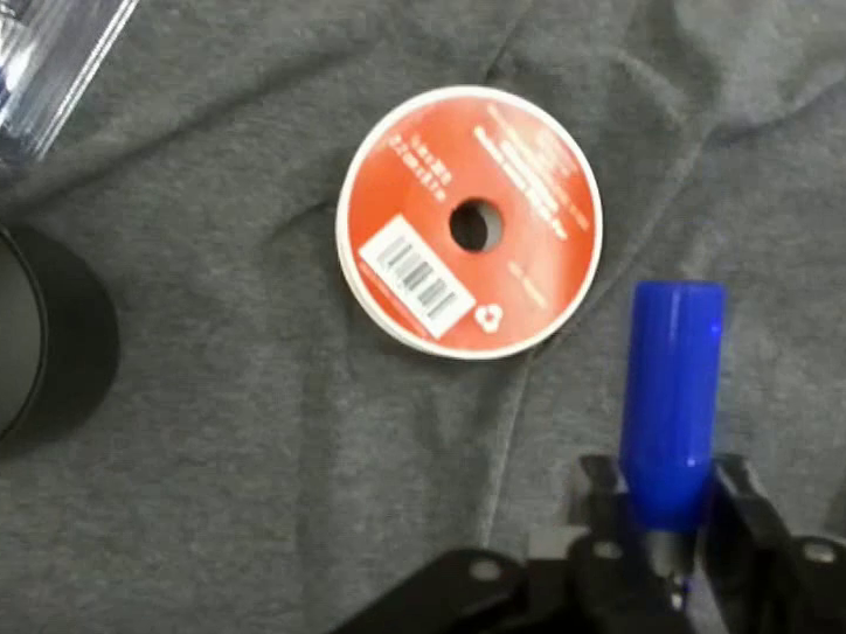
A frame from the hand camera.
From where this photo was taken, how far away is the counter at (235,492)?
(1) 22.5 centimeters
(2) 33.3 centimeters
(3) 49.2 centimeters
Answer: 2
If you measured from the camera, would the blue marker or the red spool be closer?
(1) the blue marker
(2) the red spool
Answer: 1
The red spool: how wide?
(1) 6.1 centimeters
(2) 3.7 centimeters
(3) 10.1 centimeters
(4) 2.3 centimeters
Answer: 3
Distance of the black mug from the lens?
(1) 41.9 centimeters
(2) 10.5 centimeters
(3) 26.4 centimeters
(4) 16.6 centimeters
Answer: 3
